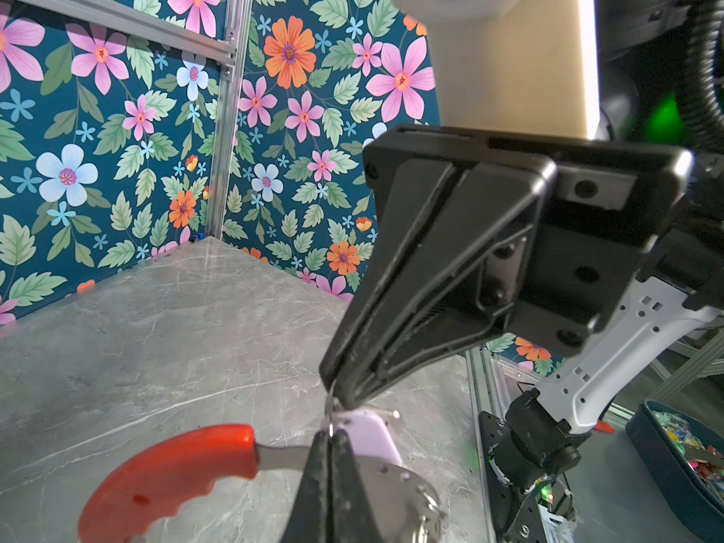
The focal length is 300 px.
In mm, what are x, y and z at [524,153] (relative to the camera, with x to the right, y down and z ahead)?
(50, -34, 101)

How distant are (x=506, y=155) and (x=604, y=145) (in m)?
0.027

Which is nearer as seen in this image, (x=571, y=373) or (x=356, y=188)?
(x=571, y=373)

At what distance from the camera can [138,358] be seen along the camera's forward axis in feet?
1.385

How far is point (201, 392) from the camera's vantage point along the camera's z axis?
1.371ft

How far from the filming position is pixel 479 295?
0.118 metres

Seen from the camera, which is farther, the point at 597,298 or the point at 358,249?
the point at 358,249

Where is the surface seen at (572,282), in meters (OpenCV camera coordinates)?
(0.073, 0.004, 0.114)

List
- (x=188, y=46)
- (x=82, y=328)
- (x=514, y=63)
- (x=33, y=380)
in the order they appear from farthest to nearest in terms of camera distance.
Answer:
(x=188, y=46) → (x=82, y=328) → (x=33, y=380) → (x=514, y=63)

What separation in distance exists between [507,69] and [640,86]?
0.351ft

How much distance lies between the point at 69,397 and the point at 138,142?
16.10 inches

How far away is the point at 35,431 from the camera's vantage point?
0.304 m

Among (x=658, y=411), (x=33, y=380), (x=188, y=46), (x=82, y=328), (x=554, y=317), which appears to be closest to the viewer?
(x=554, y=317)

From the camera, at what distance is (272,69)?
658 millimetres

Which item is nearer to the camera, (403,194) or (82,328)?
(403,194)

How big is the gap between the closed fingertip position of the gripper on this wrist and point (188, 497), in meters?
0.059

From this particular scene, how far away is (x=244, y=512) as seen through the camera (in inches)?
12.93

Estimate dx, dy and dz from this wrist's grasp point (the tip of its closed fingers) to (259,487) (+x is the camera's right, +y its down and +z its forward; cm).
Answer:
(-11.5, 19.2, 26.1)

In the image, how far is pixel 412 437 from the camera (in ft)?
1.642

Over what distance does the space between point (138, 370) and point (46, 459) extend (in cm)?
13.1

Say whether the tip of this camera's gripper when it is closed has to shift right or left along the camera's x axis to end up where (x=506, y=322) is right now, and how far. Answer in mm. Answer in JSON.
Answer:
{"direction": "right", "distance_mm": 68}

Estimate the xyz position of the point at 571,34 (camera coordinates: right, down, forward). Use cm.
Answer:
(5.1, -5.5, 8.1)

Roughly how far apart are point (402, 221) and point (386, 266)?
1.6cm

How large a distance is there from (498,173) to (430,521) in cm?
10.5

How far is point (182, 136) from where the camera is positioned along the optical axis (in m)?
0.612

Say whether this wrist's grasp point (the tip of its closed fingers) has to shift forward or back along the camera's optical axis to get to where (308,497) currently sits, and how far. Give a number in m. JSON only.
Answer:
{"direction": "back", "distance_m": 0.026}

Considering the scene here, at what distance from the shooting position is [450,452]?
0.503 m
